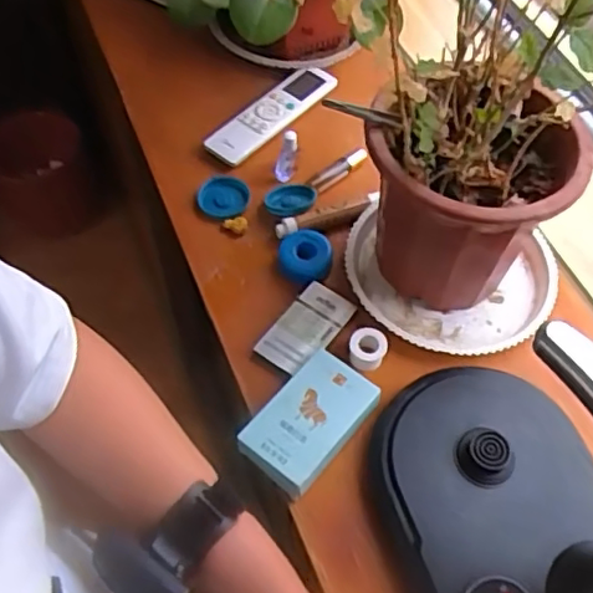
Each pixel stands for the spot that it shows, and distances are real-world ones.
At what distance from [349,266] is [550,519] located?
0.296 meters

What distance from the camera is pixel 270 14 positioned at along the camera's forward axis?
623 mm

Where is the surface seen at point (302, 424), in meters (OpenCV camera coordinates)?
(0.006, 0.110, 0.594)

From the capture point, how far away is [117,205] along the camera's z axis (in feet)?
5.660

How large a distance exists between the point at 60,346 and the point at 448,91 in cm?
35.7

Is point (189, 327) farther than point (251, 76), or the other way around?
point (189, 327)

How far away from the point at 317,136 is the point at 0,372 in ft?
1.736

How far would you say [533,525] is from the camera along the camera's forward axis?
0.539m

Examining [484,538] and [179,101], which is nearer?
[484,538]

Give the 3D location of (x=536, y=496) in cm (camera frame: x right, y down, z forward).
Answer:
(19.6, 16.3, 55.4)

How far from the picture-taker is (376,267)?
721mm

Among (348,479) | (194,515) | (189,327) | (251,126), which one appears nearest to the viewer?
(194,515)

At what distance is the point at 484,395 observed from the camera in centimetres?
60.4

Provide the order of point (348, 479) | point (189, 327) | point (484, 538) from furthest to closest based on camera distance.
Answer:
point (189, 327) > point (348, 479) > point (484, 538)

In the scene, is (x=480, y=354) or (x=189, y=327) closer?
(x=480, y=354)

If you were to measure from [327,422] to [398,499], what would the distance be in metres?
0.087

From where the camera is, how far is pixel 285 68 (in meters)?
0.869

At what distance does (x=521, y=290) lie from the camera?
0.699 meters

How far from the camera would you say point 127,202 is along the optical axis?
1720 millimetres

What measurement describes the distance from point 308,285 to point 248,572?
12.73 inches

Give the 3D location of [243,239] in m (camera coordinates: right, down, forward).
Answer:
(-0.056, -0.061, 0.743)

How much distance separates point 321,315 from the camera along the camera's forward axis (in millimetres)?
675

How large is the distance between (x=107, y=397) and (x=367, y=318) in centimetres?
28.3
